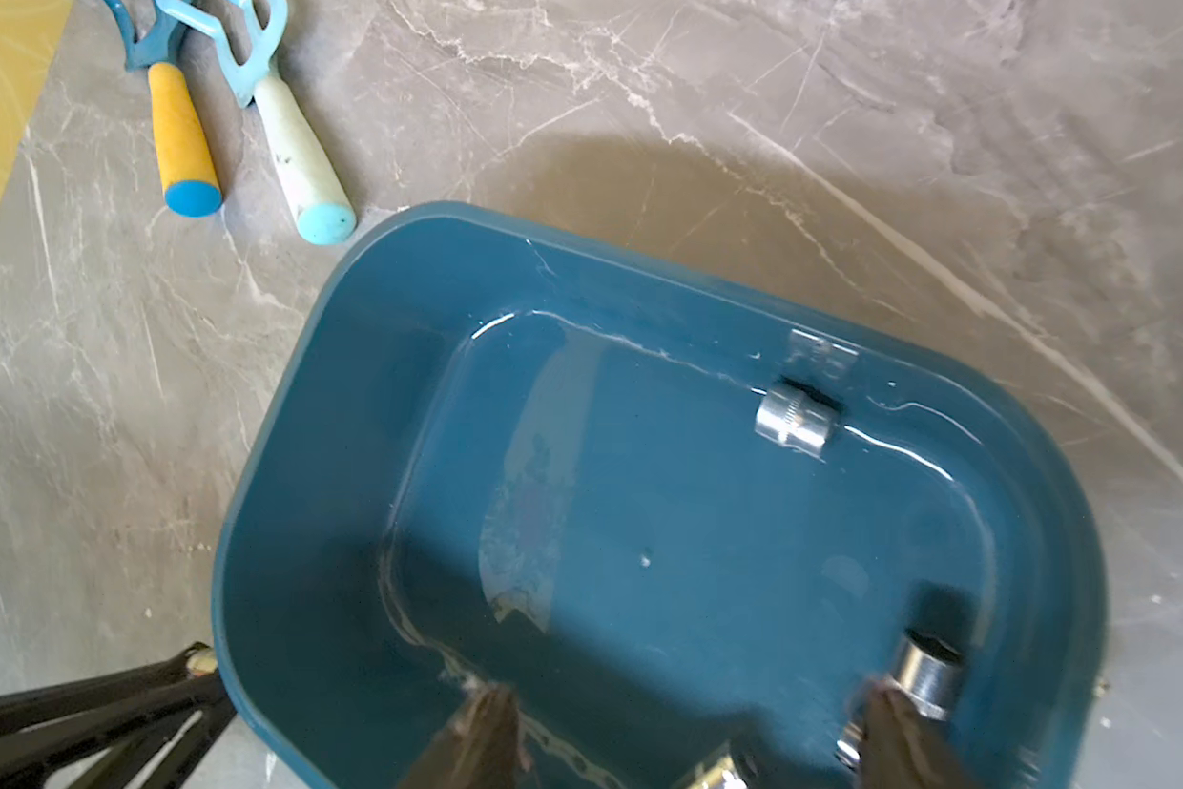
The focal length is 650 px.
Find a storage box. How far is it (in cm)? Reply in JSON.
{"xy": [333, 424], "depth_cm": 23.7}
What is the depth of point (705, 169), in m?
0.26
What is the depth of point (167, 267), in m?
0.37
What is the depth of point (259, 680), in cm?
20.5
